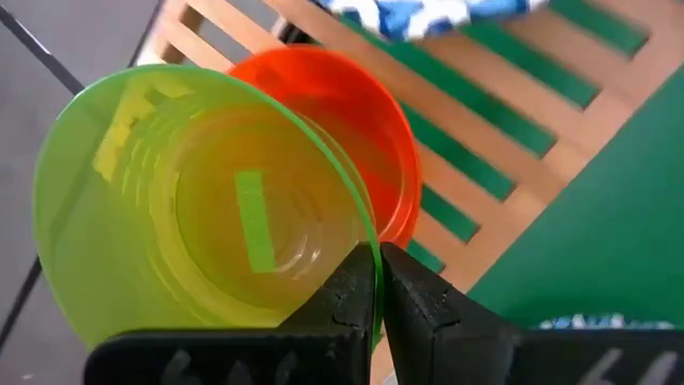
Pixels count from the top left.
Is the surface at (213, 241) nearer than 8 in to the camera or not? yes
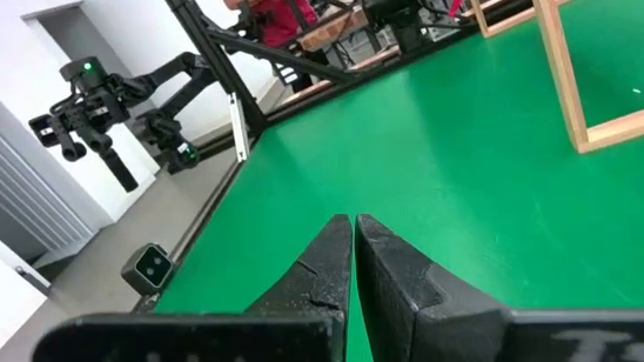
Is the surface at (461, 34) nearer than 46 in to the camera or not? yes
